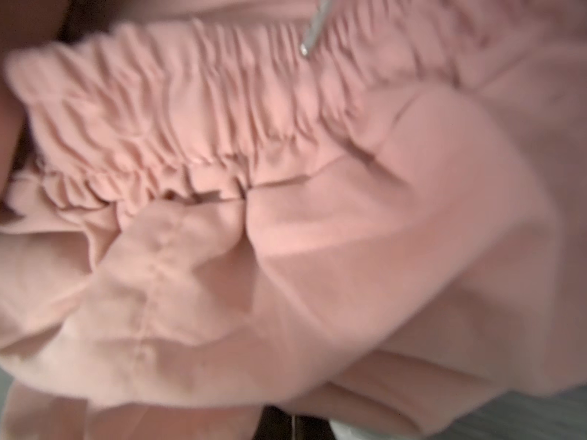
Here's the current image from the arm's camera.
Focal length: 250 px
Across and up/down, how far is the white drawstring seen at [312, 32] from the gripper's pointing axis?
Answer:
Move the gripper 5 mm to the right and 99 mm up.
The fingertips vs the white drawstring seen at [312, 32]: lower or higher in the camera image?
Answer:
In the camera image, the fingertips appear lower than the white drawstring seen at [312, 32].
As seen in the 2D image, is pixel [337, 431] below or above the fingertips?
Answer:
In the 2D image, pixel [337, 431] is below the fingertips.
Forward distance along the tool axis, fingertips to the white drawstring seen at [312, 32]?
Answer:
16 mm from the fingertips.
